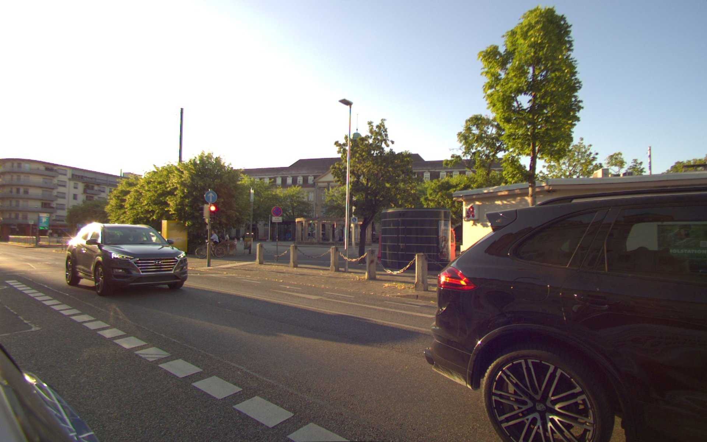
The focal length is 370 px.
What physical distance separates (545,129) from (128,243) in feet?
34.5

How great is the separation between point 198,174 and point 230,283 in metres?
18.3

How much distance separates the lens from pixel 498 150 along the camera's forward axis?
84.5 ft

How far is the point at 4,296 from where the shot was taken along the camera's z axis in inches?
325

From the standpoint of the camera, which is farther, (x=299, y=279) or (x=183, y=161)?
(x=183, y=161)

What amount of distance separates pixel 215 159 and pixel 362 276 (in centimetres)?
1803

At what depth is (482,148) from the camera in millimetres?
25760

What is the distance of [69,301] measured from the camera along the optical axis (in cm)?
756

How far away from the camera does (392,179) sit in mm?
19668

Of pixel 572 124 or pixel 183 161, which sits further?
pixel 183 161

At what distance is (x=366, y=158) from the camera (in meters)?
21.3

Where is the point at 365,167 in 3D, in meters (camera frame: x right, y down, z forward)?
(1.03, -3.10, 22.17)

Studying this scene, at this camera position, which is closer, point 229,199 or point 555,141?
point 555,141

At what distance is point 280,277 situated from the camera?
14225mm

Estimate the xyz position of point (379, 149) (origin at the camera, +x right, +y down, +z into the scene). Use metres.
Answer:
(1.73, -3.82, 20.51)

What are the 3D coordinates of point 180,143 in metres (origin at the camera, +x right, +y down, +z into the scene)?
(-12.86, -5.72, 28.14)

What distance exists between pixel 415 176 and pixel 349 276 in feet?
29.8

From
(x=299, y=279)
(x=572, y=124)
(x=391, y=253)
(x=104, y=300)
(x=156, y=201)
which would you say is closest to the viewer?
(x=104, y=300)

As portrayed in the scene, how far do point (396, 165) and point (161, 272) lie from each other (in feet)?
42.4

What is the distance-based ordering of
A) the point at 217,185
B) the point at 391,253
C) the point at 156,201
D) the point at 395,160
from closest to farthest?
the point at 391,253, the point at 395,160, the point at 217,185, the point at 156,201

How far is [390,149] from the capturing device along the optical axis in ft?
61.2

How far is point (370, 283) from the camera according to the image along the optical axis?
1217 centimetres

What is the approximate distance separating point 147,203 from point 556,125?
29800 millimetres
